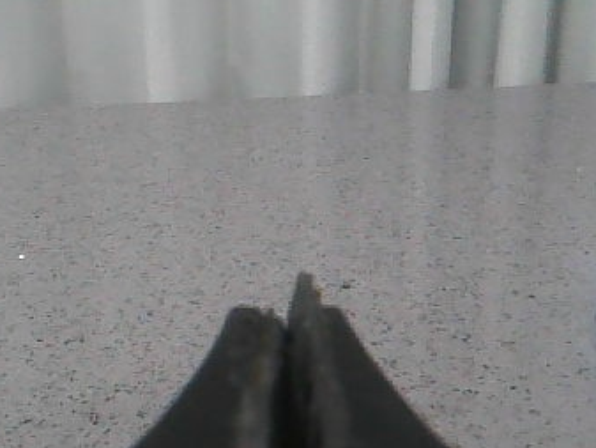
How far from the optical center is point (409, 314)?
1.464 ft

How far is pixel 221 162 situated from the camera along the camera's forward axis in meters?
0.636

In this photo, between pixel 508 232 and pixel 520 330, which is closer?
pixel 520 330

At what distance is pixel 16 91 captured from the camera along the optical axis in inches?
29.65

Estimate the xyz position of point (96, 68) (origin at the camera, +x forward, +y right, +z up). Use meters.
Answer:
(0.763, -0.179, 0.138)

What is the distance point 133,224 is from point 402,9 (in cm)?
35.9

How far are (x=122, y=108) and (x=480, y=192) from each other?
0.332m

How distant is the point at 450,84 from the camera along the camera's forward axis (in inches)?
31.94

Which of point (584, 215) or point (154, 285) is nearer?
point (154, 285)

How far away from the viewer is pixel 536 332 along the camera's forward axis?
0.432 meters

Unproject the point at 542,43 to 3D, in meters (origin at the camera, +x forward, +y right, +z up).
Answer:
(0.803, 0.227, 0.168)

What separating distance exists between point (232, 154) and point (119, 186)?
95 mm

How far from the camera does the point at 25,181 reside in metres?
0.607

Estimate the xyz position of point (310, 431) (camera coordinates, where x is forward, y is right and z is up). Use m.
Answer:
(0.095, 0.001, -0.022)

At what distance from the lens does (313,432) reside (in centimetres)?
9.4

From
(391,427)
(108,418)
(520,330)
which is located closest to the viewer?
(391,427)

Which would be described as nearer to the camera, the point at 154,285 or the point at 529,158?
the point at 154,285

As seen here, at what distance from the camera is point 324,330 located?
4.38 inches

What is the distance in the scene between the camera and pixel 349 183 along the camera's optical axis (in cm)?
60.0

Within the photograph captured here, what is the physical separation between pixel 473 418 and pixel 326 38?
46.3cm

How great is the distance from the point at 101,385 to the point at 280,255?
14.3 centimetres

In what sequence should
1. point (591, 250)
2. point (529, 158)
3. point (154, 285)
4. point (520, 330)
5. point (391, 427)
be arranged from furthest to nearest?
point (529, 158)
point (591, 250)
point (154, 285)
point (520, 330)
point (391, 427)

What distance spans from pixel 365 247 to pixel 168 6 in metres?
0.330
